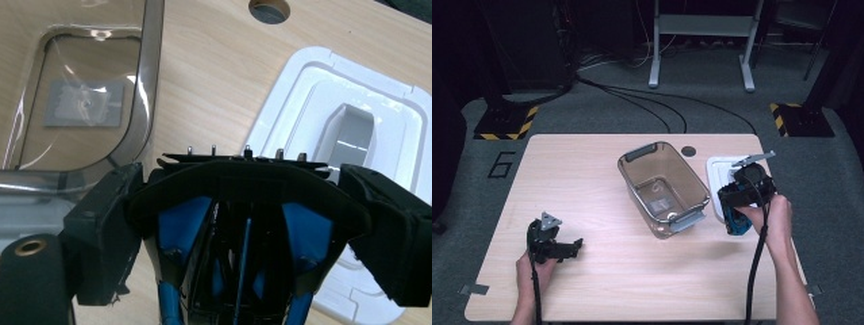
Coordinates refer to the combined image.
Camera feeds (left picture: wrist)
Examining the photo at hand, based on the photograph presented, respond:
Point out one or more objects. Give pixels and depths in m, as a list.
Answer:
- white lid [363, 129]: 0.244 m
- bin [84, 102]: 0.276 m

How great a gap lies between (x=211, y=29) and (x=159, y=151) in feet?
0.506

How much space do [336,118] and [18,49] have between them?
12.63 inches

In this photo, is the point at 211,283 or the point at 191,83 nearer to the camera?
the point at 211,283

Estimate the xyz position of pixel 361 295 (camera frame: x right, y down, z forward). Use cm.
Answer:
(11.8, 10.8, 23.6)

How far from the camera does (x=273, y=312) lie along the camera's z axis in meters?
0.093

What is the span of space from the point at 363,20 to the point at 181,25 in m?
0.215

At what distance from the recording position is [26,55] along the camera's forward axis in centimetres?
29.1

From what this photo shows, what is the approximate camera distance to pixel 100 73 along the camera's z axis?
29.0 centimetres

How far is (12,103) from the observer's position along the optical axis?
0.895 ft

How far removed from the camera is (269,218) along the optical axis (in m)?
0.089

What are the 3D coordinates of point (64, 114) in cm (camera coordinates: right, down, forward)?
(-14.1, -4.4, 27.0)

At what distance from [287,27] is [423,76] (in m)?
0.160

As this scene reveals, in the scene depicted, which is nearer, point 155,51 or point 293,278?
point 293,278

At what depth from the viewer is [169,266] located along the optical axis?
0.085 metres

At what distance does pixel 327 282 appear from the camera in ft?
0.780

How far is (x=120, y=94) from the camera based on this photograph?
0.926 ft
